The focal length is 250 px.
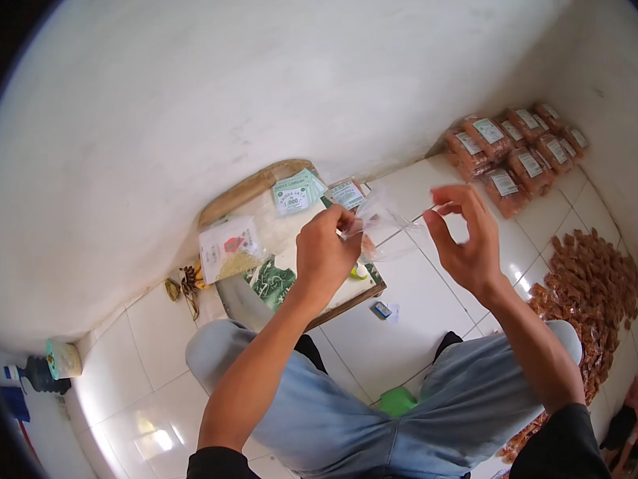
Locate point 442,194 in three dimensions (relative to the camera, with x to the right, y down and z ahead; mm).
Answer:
(134, -51, 242)

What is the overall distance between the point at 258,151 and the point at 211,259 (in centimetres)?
31.0

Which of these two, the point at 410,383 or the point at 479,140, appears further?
the point at 479,140

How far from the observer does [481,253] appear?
210 millimetres

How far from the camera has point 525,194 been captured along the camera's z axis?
2.146ft

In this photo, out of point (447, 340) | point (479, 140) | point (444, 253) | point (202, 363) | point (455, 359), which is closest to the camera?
point (444, 253)

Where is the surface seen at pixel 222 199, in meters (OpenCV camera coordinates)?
(-0.270, -0.111, 0.635)

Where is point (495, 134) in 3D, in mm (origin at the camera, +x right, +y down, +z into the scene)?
(612, -386, 642)

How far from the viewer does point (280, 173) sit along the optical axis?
0.651 meters

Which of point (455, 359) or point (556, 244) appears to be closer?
point (455, 359)

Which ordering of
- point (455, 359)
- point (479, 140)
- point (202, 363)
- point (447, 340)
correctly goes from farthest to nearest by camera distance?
point (479, 140) > point (447, 340) > point (455, 359) > point (202, 363)

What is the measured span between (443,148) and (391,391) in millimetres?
857

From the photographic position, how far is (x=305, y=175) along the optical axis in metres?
0.672

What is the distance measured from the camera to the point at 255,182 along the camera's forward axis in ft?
2.111

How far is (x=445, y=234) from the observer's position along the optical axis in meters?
0.236

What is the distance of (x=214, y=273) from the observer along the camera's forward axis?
62.1 centimetres

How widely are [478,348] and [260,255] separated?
58.3cm

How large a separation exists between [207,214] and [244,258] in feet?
0.579

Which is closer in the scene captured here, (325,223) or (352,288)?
(325,223)

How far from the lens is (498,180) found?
0.700m

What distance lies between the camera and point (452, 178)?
0.788 m

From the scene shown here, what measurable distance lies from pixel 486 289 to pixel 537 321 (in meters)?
0.090

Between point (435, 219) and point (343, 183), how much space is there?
0.601 metres
